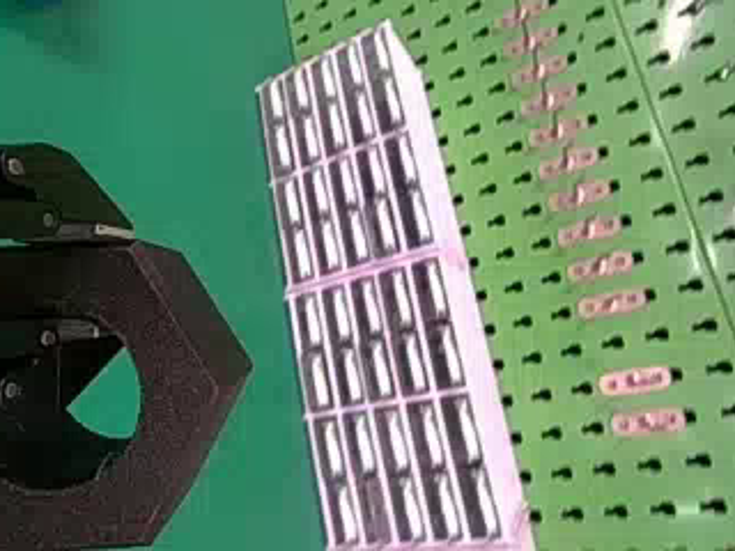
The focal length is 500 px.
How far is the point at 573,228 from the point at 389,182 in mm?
259

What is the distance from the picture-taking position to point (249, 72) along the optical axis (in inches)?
29.35

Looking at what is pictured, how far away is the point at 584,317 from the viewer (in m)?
0.665

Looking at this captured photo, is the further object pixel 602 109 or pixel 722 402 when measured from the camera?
pixel 602 109

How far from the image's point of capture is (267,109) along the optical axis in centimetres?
72.5

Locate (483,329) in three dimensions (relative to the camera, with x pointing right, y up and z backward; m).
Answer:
(0.160, -0.076, -0.708)

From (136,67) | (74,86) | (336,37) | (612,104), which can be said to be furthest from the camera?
(336,37)

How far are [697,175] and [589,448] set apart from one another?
36.5cm

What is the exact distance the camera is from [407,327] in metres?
0.594

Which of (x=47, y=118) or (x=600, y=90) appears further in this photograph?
(x=600, y=90)

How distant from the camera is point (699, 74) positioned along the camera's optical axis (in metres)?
0.656

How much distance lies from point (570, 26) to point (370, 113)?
32.5 cm

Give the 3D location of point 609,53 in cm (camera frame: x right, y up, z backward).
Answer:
(33.0, 30.3, -70.2)

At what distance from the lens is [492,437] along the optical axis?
0.595 meters

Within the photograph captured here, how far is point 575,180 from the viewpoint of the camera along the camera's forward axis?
695 mm

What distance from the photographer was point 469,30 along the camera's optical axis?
78.9cm

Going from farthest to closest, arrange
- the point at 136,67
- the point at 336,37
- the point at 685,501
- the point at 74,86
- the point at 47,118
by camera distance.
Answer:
the point at 336,37
the point at 685,501
the point at 136,67
the point at 74,86
the point at 47,118

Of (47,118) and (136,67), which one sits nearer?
(47,118)

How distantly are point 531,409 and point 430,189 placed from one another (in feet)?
1.054

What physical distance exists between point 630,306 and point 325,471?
0.436 metres

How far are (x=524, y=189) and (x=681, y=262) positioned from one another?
8.35 inches

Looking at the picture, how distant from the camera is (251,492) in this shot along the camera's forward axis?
0.506 metres

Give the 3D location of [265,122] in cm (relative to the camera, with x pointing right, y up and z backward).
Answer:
(-15.2, 22.6, -72.6)
